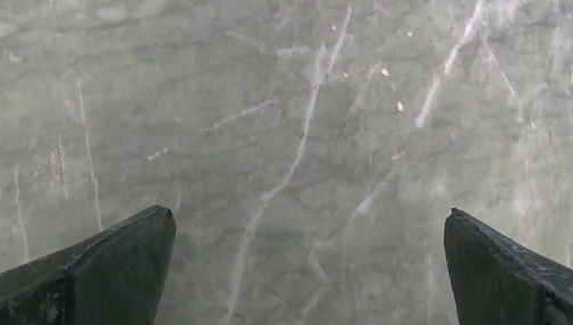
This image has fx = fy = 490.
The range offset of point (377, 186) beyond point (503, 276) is 89mm.
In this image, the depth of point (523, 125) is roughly 203mm.
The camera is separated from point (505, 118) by 203mm.
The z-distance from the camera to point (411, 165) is 190mm.
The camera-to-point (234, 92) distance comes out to 186mm.
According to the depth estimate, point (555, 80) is 213mm from the camera.
